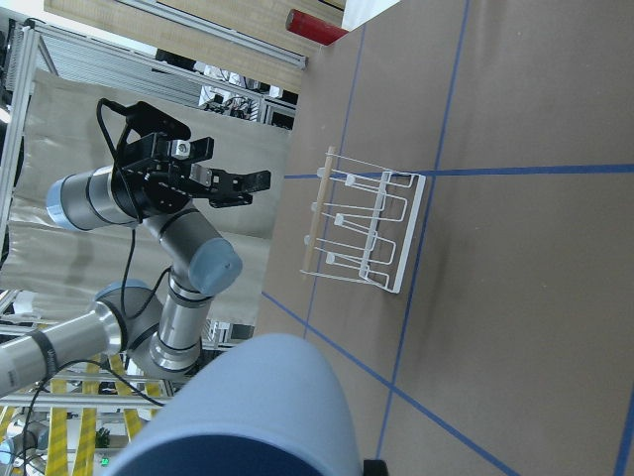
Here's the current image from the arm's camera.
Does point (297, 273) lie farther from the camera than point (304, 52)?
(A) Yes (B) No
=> B
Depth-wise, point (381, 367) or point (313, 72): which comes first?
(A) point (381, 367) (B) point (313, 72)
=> A
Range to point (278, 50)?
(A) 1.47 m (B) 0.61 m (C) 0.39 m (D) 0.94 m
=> A
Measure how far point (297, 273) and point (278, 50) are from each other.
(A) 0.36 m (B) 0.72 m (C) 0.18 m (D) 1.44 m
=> B
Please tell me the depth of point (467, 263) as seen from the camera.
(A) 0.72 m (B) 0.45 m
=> A
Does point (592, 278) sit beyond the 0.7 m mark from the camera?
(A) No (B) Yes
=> A
